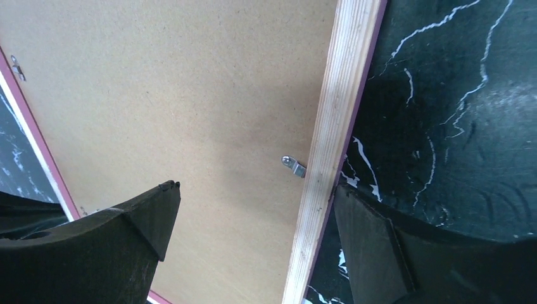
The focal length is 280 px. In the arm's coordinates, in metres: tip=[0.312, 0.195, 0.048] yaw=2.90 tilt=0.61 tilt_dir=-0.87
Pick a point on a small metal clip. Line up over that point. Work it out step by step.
Small metal clip: at (289, 161)
Where the gripper would land: (278, 162)
Error right in the picture ~ 0.007 m
Error up in the picture ~ 0.004 m
Picture right, in the arm's axes = (cos(yaw), sin(yaw)) = (cos(2.90), sin(2.90)) = (-0.971, 0.239)
Picture up, in the arm's axes = (-sin(yaw), cos(yaw)) = (-0.239, -0.971)
Move = error right * picture right + error up * picture up = 0.007 * (-0.971, 0.239) + 0.004 * (-0.239, -0.971) = (-0.008, -0.002) m
Target = tip + move = (0.312, 0.195) + (-0.008, -0.002) = (0.304, 0.193) m
Length of the move = sqrt((-0.008)**2 + (-0.002)**2) = 0.008 m
Lined up to begin with (within 0.02 m)? 0.008 < 0.02, so yes
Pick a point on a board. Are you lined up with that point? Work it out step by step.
Board: at (170, 88)
Where the gripper would land: (278, 162)
Error right in the picture ~ -0.081 m
Error up in the picture ~ 0.037 m
Picture right, in the arm's axes = (cos(yaw), sin(yaw)) = (cos(2.90), sin(2.90)) = (-0.971, 0.239)
Picture up, in the arm's axes = (-sin(yaw), cos(yaw)) = (-0.239, -0.971)
Move = error right * picture right + error up * picture up = -0.081 * (-0.971, 0.239) + 0.037 * (-0.239, -0.971) = (0.070, -0.055) m
Target = tip + move = (0.312, 0.195) + (0.070, -0.055) = (0.382, 0.140) m
Length of the move = sqrt(0.070**2 + (-0.055)**2) = 0.089 m
Lined up (within 0.02 m)? 0.089 >= 0.02, so no
